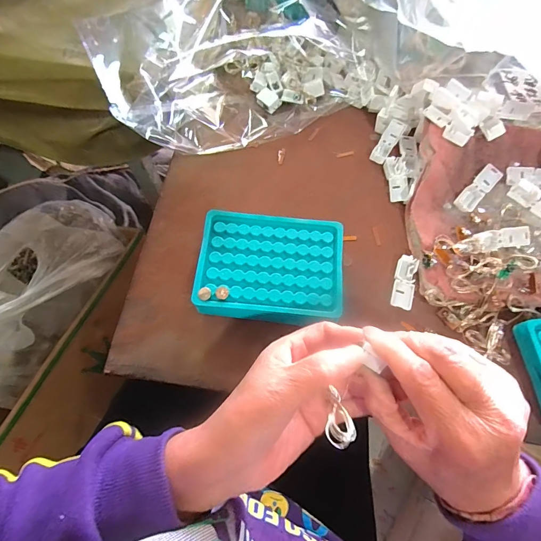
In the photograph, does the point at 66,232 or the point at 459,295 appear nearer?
the point at 459,295

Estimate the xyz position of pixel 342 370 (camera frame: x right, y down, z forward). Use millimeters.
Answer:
(42, 58, 204)

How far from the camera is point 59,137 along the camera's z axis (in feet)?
1.756

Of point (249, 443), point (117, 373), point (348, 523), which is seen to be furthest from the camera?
point (348, 523)

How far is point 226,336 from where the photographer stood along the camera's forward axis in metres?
0.329

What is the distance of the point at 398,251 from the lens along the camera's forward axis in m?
0.371

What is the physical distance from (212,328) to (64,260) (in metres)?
0.288

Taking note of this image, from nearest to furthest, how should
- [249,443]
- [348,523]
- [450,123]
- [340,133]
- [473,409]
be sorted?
1. [473,409]
2. [249,443]
3. [450,123]
4. [340,133]
5. [348,523]

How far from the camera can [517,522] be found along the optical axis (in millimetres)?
196

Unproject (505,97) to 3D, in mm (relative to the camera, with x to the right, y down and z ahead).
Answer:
(245, -180, 367)

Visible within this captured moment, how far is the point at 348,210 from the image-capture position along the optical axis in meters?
0.393

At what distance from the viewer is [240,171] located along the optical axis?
0.398 meters

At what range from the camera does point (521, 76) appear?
0.340 metres

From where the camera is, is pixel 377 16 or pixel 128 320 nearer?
pixel 128 320

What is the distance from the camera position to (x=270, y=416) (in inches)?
8.17

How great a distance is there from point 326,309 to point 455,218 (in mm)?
189

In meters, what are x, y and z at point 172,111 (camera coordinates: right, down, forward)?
(-0.101, -0.164, 0.362)

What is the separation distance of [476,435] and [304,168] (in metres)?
0.319

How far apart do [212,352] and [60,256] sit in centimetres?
30.3

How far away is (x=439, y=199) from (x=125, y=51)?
1.312ft

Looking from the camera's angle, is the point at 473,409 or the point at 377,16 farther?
the point at 377,16

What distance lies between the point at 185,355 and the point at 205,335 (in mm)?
25

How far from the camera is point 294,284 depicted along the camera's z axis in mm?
320
